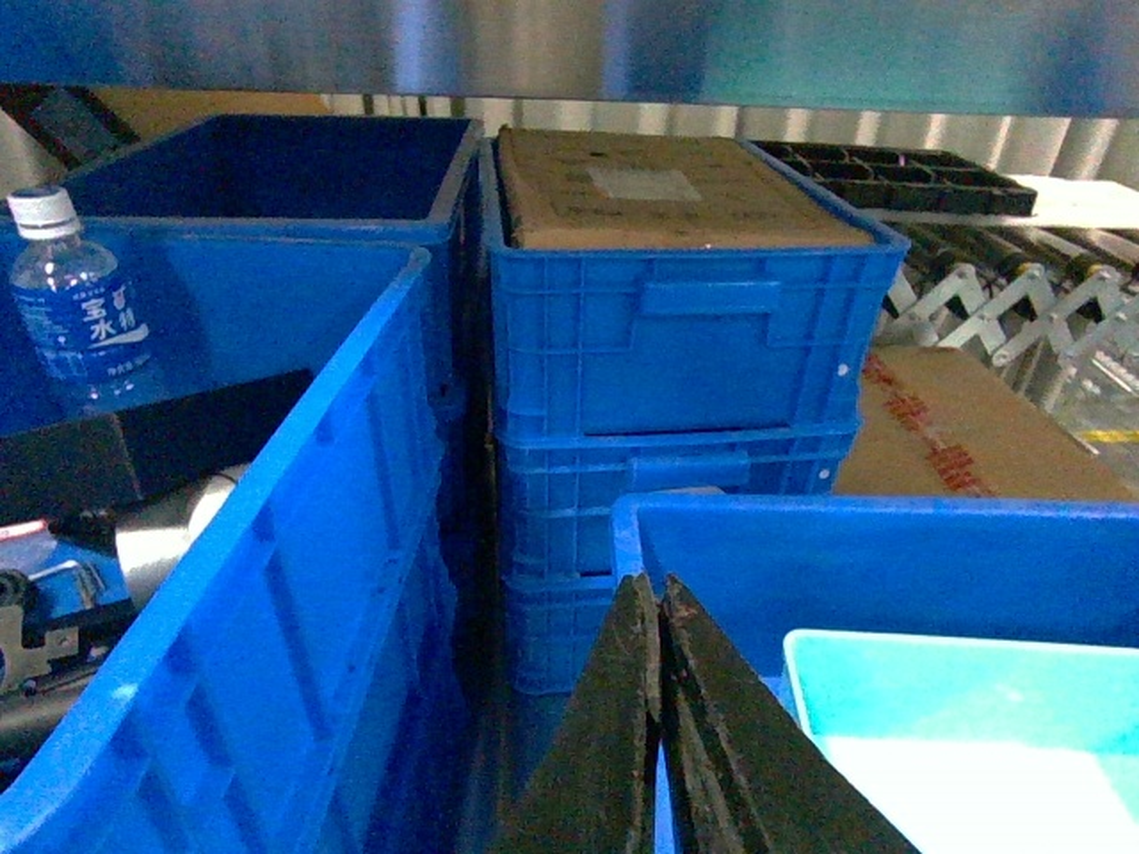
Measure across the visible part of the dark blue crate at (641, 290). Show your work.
Real size ≈ 30.8 cm
Endpoints: (492, 290), (885, 290)
Size in pixels = 885 - 492 = 393 px
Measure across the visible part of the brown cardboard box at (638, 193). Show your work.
Real size ≈ 28.7 cm
Endpoints: (505, 187), (814, 202)
Size in pixels = √((814 - 505)² + (202 - 187)²) = 309 px
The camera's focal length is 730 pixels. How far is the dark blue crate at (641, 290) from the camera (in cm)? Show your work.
Depth = focal length × real size / size in pixels = 730 × 30.8 / 393 = 57.2 cm
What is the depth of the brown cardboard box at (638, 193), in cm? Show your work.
Depth = focal length × real size / size in pixels = 730 × 28.7 / 309 = 67.8 cm
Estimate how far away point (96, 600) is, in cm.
42.5
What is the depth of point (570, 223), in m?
0.577
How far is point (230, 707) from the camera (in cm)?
24.1
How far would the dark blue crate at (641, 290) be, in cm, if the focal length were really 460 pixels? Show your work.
Depth = focal length × real size / size in pixels = 460 × 30.8 / 393 = 36.1 cm
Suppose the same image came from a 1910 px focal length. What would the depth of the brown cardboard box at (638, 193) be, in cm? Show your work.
Depth = focal length × real size / size in pixels = 1910 × 28.7 / 309 = 177.4 cm
